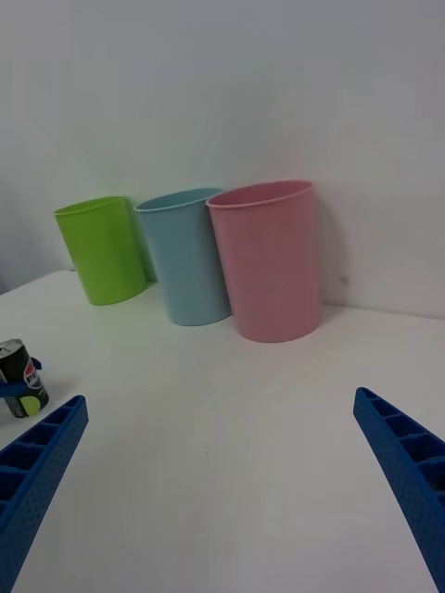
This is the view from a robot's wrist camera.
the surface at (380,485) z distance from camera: 12.9 inches
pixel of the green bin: (97,247)
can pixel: (19,372)
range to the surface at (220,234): 20.1 inches
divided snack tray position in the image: Not found
